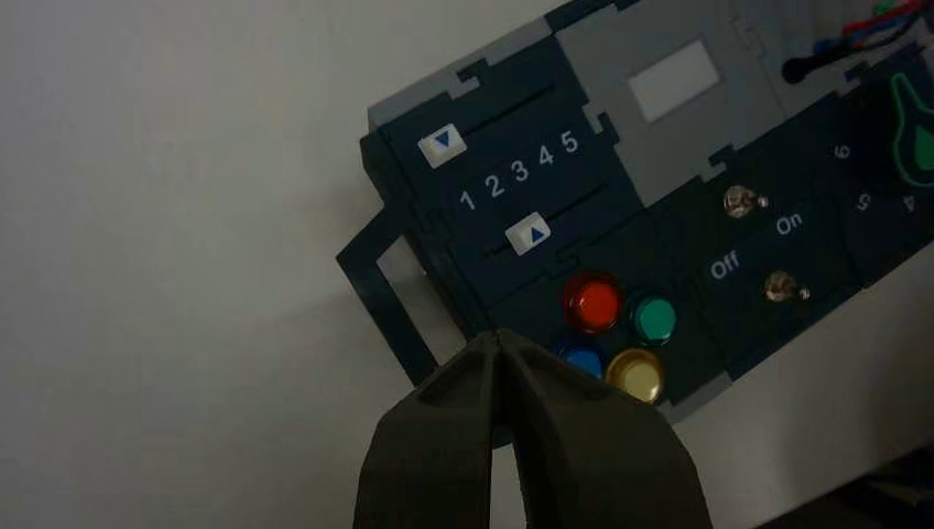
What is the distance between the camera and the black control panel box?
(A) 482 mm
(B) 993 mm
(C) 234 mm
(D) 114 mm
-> (C)
